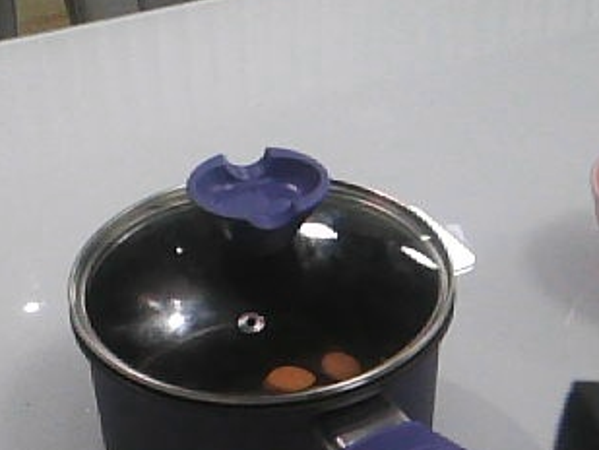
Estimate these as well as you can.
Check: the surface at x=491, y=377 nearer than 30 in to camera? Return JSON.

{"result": true}

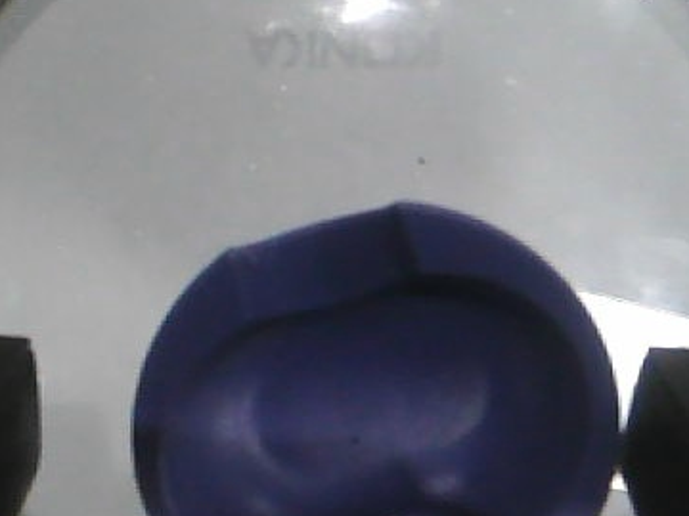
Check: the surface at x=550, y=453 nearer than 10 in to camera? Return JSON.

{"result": true}

